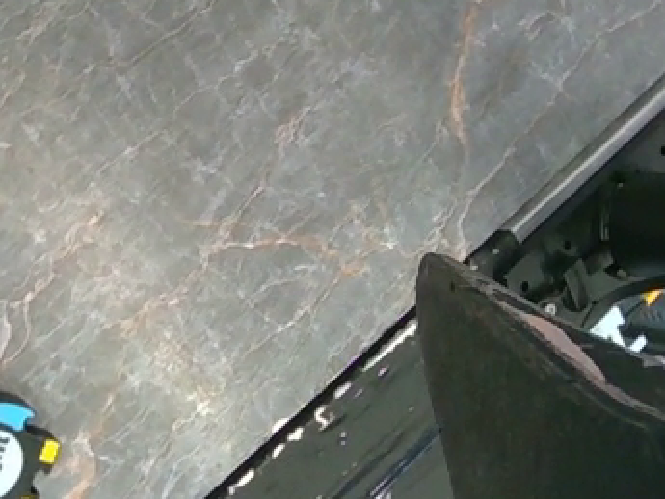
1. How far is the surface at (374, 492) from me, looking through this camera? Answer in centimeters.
45.8 cm
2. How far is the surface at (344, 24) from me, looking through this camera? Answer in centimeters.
42.1 cm
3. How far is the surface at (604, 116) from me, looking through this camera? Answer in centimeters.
53.8 cm
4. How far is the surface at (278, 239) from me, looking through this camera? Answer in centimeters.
41.1 cm
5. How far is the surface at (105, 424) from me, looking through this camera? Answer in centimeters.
36.8 cm
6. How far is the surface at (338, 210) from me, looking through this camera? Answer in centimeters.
43.0 cm
